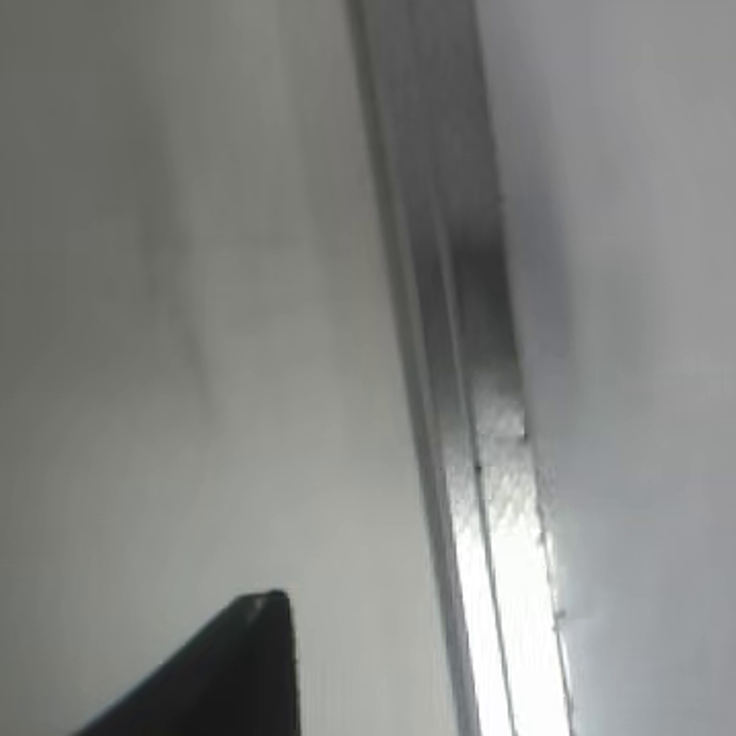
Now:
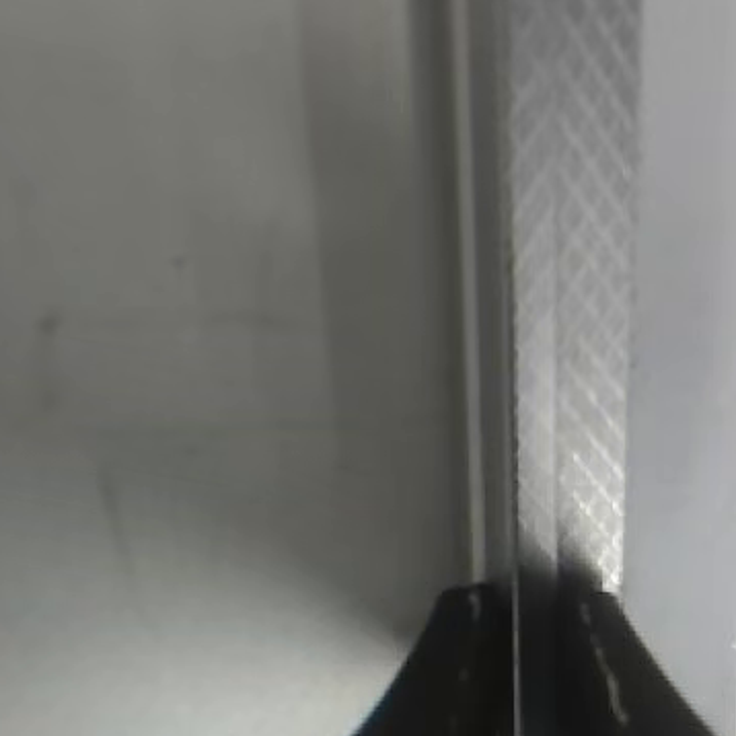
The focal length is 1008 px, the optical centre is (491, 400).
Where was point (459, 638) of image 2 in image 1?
on the gripper
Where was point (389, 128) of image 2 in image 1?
[337, 132]
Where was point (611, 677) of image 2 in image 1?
on the gripper
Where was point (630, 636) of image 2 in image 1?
on the gripper
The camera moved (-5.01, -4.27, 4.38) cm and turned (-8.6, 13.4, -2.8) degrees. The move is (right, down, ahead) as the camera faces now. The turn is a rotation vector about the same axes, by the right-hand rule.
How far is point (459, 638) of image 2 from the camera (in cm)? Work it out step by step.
Same point in image 1: it moves with the camera, so can't triangulate
Depth ≈ 10.4 cm
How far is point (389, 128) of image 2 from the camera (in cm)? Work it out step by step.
Same point in image 1: (337, 132)
Lens distortion: small
With the camera's turn undone = (337, 132) rotated by (8.6, -13.4, 2.8) degrees = (84, -78)
Shift in x = 84 - 389 = -305 px
Pixels from centre = 84 - 491 = -407 px
Depth = (focal length · move right - pixels from centre · move ahead) / shift = (1008 · (-5.01) - (-407) · 4.38) / (-305) = (-5050.08 - (-1782.66)) / (-305) = -3267.42 / (-305) = 10.7 cm
